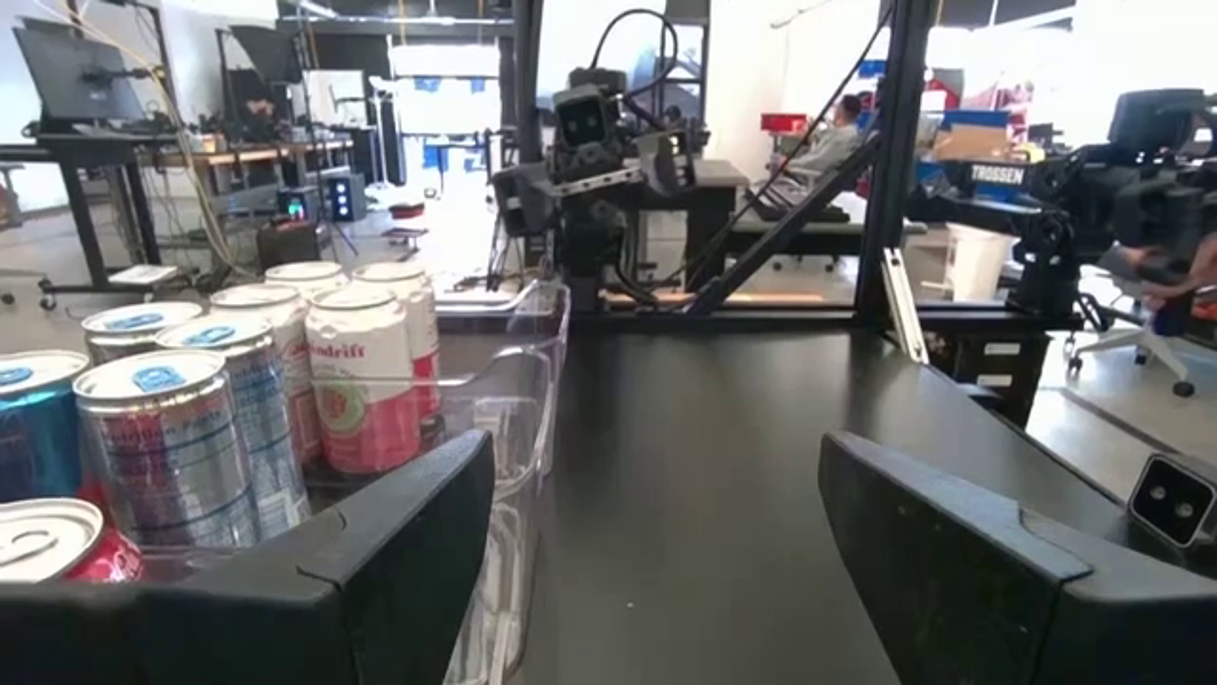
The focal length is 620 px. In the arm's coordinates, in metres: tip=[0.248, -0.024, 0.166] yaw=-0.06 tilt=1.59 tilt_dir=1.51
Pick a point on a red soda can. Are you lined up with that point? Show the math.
Red soda can: pixel (61, 543)
Spot straight below the gripper: below the picture
Offset right in the picture ≈ -0.164 m
Offset up in the picture ≈ 0.045 m
Picture right, in the arm's axes = (cos(yaw), sin(yaw)) = (cos(-0.06), sin(-0.06)) = (0.998, -0.060)
Picture up, in the arm's axes = (-sin(yaw), cos(yaw)) = (0.060, 0.998)
Move = offset right · picture right + offset up · picture up = -0.164 · (0.998, -0.060) + 0.045 · (0.060, 0.998) = (-0.161, 0.055) m
New position = tip + move = (0.248, -0.024) + (-0.161, 0.055) = (0.087, 0.031) m
Length of the move = √((-0.161)² + 0.055²) = 0.170 m
Lined up (within 0.02 m)? 0.170 ≥ 0.02, so no
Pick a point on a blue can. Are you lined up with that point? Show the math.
Blue can: pixel (40, 434)
Spot straight below the gripper: below the picture
Offset right in the picture ≈ -0.230 m
Offset up in the picture ≈ 0.112 m
Picture right, in the arm's axes = (cos(yaw), sin(yaw)) = (cos(-0.06), sin(-0.06)) = (0.998, -0.060)
Picture up, in the arm's axes = (-sin(yaw), cos(yaw)) = (0.060, 0.998)
Move = offset right · picture right + offset up · picture up = -0.230 · (0.998, -0.060) + 0.112 · (0.060, 0.998) = (-0.223, 0.126) m
New position = tip + move = (0.248, -0.024) + (-0.223, 0.126) = (0.025, 0.102) m
Length of the move = √((-0.223)² + 0.126²) = 0.256 m
Lined up (within 0.02 m)? 0.256 ≥ 0.02, so no
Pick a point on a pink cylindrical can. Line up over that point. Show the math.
Pink cylindrical can: pixel (356, 326)
Spot straight below the gripper: below the picture
Offset right in the picture ≈ -0.174 m
Offset up in the picture ≈ 0.277 m
Picture right, in the arm's axes = (cos(yaw), sin(yaw)) = (cos(-0.06), sin(-0.06)) = (0.998, -0.060)
Picture up, in the arm's axes = (-sin(yaw), cos(yaw)) = (0.060, 0.998)
Move = offset right · picture right + offset up · picture up = -0.174 · (0.998, -0.060) + 0.277 · (0.060, 0.998) = (-0.157, 0.287) m
New position = tip + move = (0.248, -0.024) + (-0.157, 0.287) = (0.091, 0.263) m
Length of the move = √((-0.157)² + 0.287²) = 0.327 m
Lined up before the move (within 0.02 m)? 0.327 ≥ 0.02, so no
